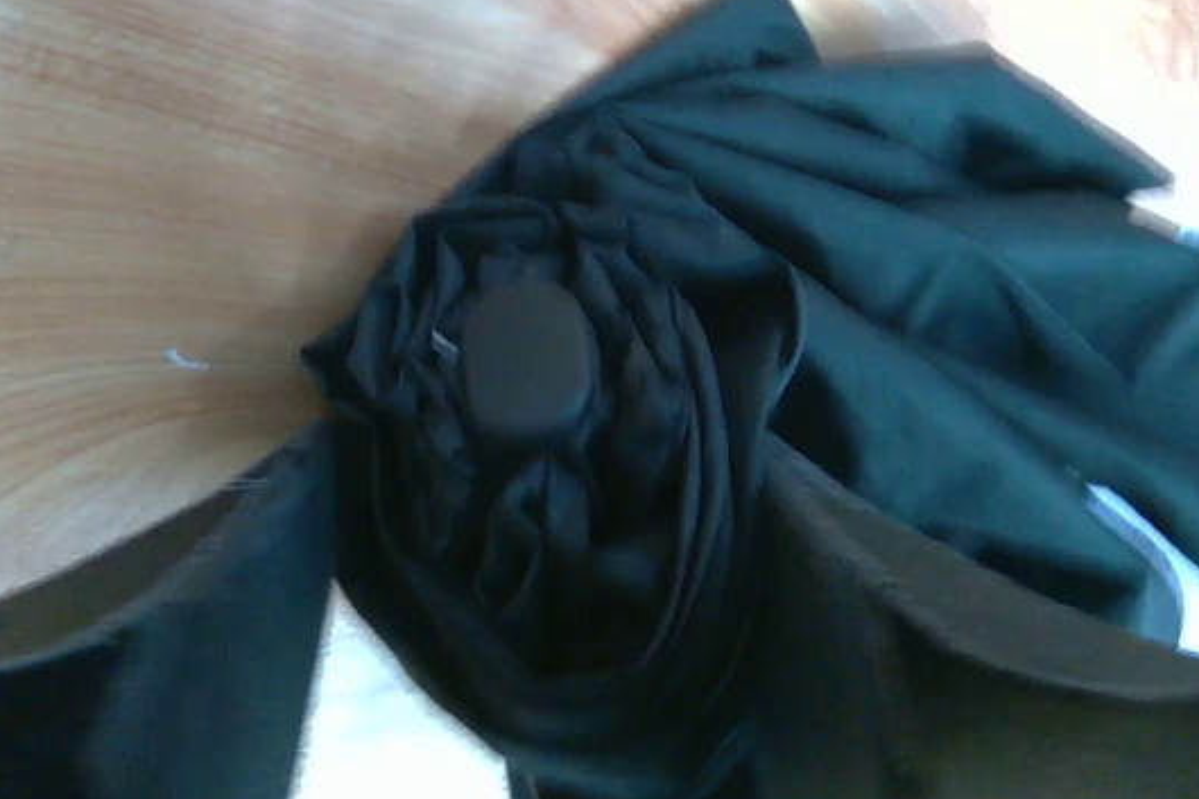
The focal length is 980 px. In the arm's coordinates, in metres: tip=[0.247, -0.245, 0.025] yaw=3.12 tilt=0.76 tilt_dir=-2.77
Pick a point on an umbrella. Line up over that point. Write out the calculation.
Umbrella: pixel (829, 295)
Where the gripper would land: (528, 440)
Gap right in the image ≈ 0.064 m
Gap up in the image ≈ 0.003 m
Image right, in the arm's axes = (cos(yaw), sin(yaw)) = (cos(3.12), sin(3.12)) = (-1.000, 0.022)
Image up, in the arm's axes = (-sin(yaw), cos(yaw)) = (-0.022, -1.000)
Move = gap right × image right + gap up × image up = 0.064 × (-1.000, 0.022) + 0.003 × (-0.022, -1.000) = (-0.064, -0.002) m
Target = tip + move = (0.247, -0.245) + (-0.064, -0.002) = (0.183, -0.247) m
Distance to move = √((-0.064)² + (-0.002)²) = 0.064 m
Lined up already (within 0.02 m)? 0.064 ≥ 0.02, so no
